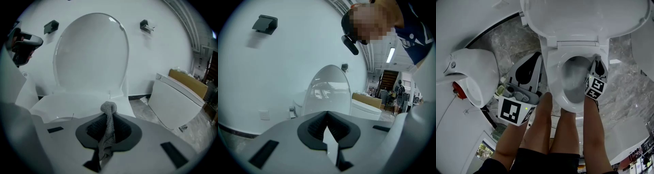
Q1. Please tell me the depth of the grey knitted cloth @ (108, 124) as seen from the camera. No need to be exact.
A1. Maybe 9 cm.

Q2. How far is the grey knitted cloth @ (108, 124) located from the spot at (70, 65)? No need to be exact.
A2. Just about 27 cm.

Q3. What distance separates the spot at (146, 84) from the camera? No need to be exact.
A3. Somewhere near 73 cm.

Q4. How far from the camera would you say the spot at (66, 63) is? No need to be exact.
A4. Somewhere near 19 cm.

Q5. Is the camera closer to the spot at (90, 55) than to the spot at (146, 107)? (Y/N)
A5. Y

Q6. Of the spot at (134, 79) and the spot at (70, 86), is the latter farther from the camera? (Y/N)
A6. N

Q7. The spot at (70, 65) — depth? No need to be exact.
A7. 19 cm or so.

